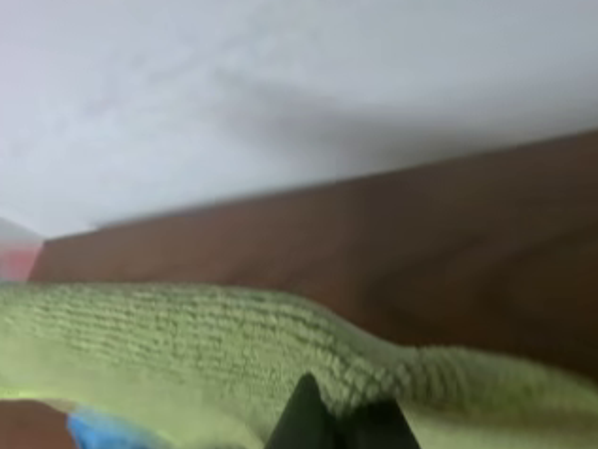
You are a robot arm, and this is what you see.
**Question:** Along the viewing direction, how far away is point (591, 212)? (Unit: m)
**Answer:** 0.350 m

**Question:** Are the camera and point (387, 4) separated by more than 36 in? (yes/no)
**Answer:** no

